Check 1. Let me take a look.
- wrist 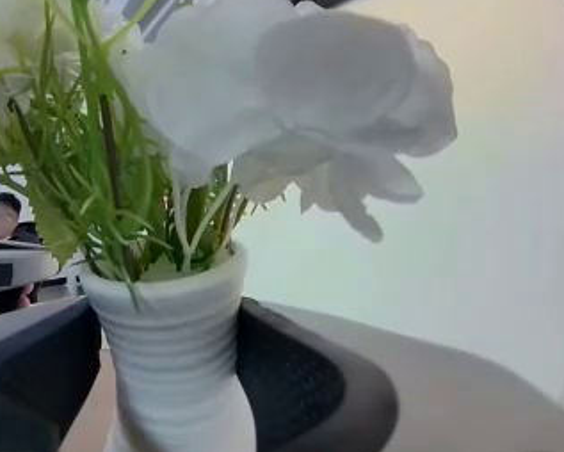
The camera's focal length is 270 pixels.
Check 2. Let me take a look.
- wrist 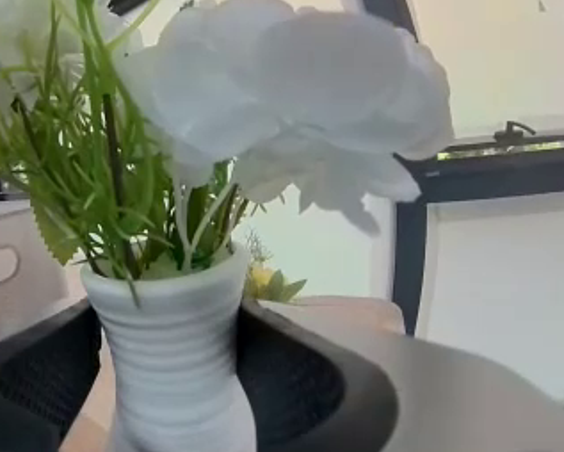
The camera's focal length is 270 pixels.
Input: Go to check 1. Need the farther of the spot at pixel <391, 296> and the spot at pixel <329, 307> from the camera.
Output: The spot at pixel <329, 307>
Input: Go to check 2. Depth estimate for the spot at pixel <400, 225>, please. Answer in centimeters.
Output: 71.2 cm
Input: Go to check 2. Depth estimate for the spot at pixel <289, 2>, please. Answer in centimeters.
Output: 68.7 cm
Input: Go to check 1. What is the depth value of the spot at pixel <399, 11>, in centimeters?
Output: 66.2 cm
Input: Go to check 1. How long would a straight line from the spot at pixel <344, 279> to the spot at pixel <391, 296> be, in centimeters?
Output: 16.3 cm
